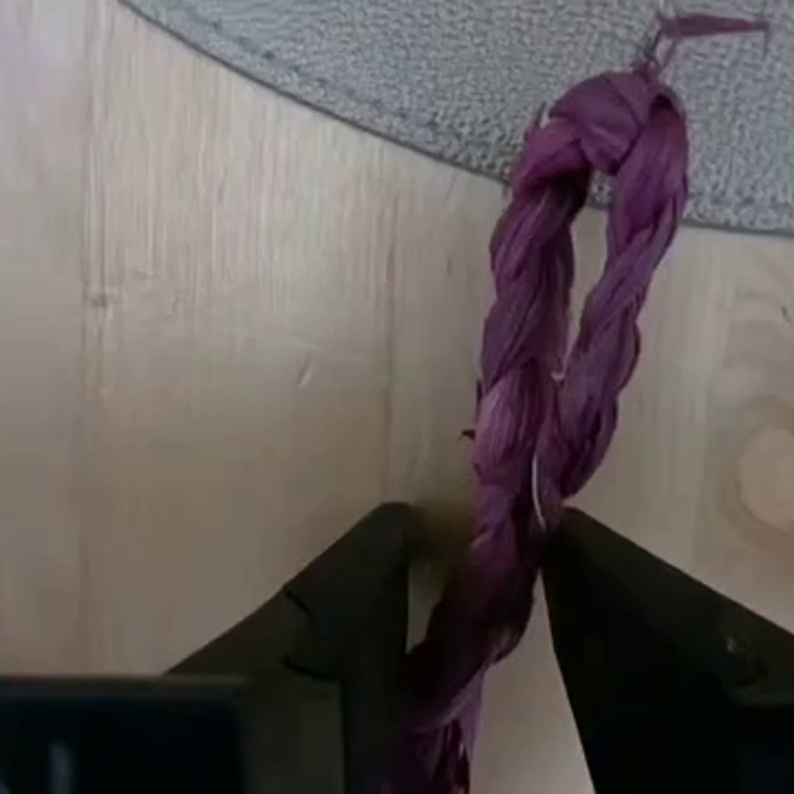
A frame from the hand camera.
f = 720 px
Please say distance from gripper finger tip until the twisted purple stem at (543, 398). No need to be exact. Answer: 1 in
